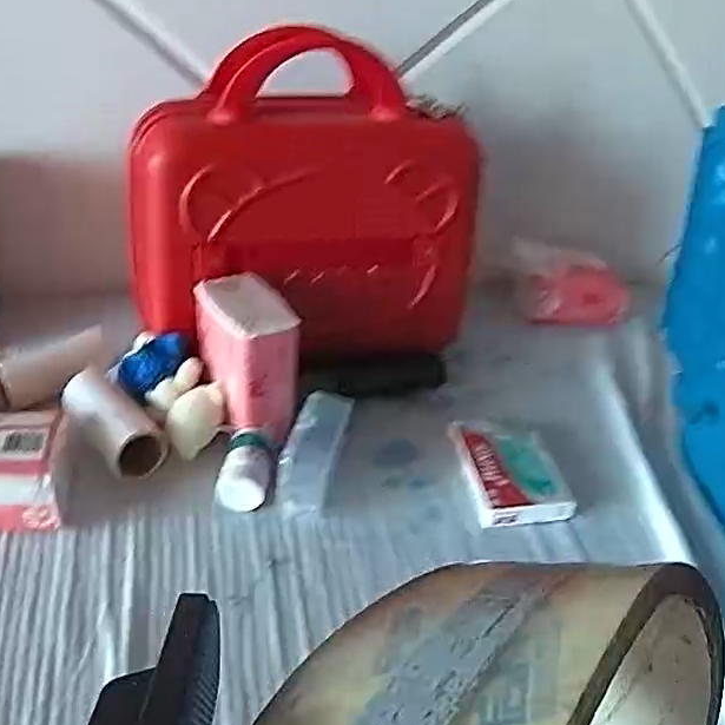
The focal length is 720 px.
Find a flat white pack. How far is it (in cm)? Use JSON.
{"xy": [513, 475], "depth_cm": 53.4}
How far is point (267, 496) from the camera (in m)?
0.532
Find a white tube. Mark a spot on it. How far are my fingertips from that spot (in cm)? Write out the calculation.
Where the fingertips would meet: at (284, 619), depth ≈ 13.1 cm
White tube: at (248, 469), depth ≈ 51.8 cm
Ahead = object depth - fingertip depth = 51.8 - 13.1 = 38.7 cm
Right of the fingertips ≈ -2.7 cm
Down from the fingertips ≈ -0.7 cm
Distance = sqrt(ahead^2 + right^2 + down^2) = sqrt(38.7^2 + (-2.7)^2 + (-0.7)^2) = 38.8 cm
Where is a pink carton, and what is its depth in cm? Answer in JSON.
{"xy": [250, 351], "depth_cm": 51.1}
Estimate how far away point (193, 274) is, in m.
0.560
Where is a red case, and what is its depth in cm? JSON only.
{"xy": [307, 216], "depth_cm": 55.8}
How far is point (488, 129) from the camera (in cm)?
72.3
